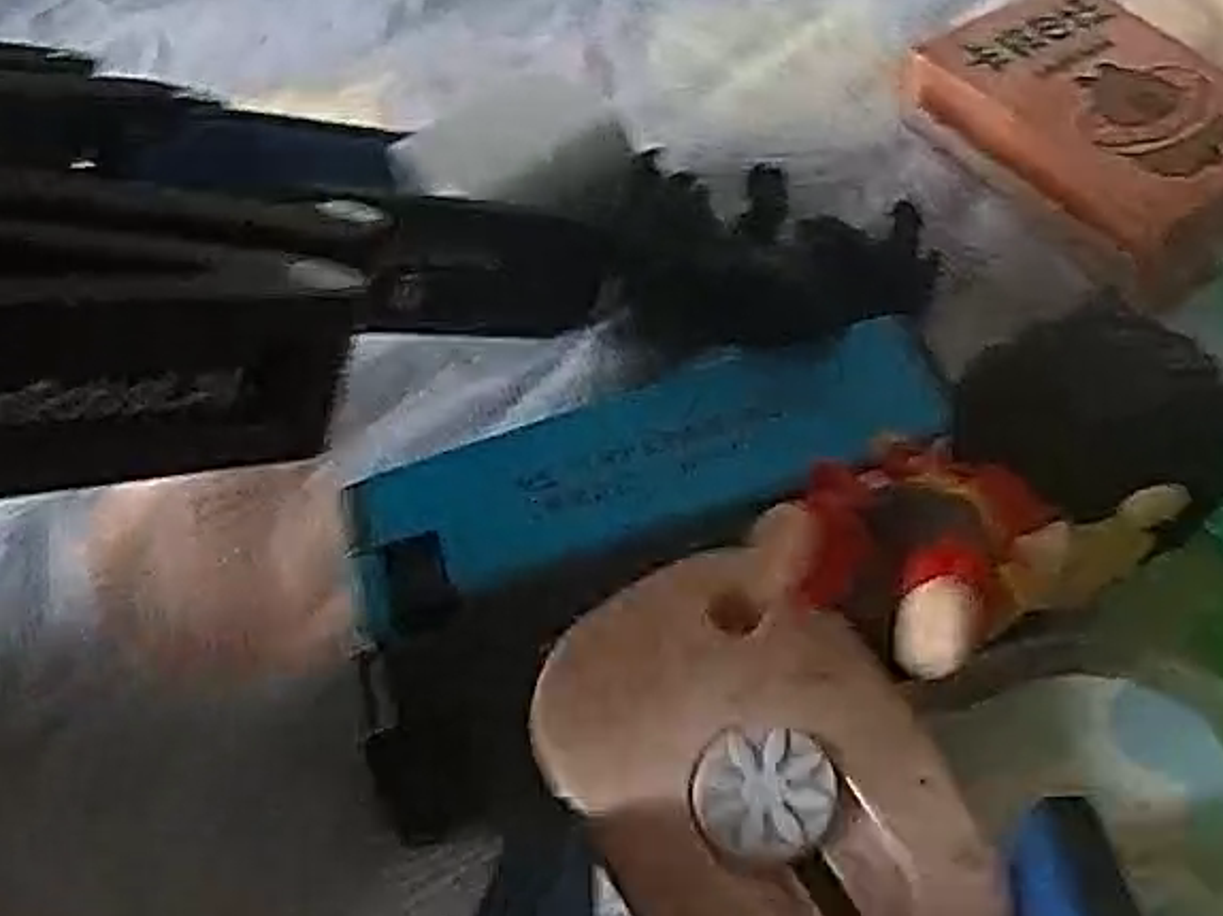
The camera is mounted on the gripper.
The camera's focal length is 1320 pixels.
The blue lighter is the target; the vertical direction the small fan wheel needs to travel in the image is up.
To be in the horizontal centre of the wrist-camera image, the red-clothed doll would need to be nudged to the left.
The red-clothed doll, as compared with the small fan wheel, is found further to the right in the image.
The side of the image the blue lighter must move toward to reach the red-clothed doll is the right.
